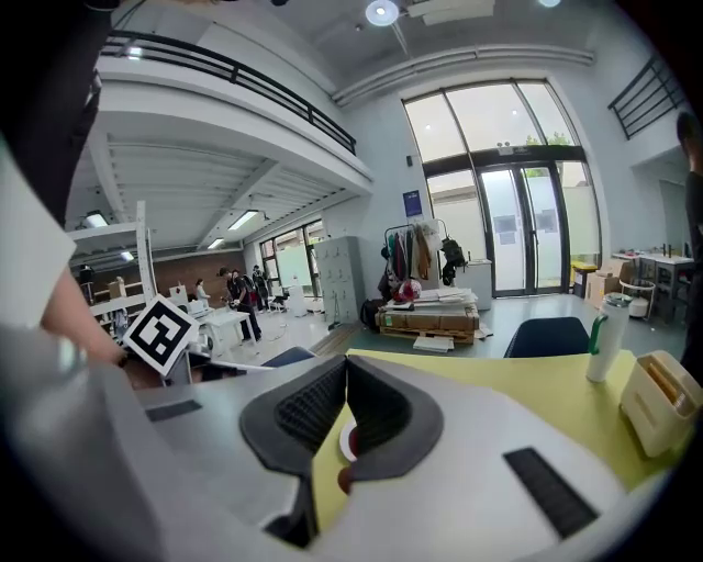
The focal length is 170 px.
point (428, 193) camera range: 2.73 m
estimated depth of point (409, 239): 2.54 m
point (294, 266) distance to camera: 5.08 m
